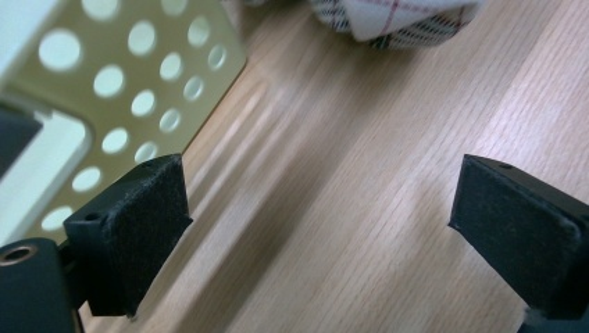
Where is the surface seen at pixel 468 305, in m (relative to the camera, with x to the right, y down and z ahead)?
(0.060, 0.048, 0.104)

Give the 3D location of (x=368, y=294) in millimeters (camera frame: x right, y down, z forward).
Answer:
(27, 47, 110)

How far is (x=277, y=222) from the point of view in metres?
0.121

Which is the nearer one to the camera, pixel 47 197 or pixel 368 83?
pixel 47 197

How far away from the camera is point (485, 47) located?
0.122 m

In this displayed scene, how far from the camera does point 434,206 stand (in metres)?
0.112

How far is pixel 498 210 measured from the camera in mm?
77

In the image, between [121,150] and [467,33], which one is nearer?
[121,150]

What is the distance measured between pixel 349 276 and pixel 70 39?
0.358 ft

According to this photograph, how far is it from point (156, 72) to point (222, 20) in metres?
0.032

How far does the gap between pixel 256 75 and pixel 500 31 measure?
0.341 ft

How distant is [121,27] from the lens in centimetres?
7.7

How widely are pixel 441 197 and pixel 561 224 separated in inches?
2.07

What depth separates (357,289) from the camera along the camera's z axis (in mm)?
111

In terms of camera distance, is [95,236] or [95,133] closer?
[95,236]

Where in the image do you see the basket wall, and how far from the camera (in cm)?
(131, 90), 9.0 cm

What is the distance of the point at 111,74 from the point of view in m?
0.082

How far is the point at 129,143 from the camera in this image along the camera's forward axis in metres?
0.102
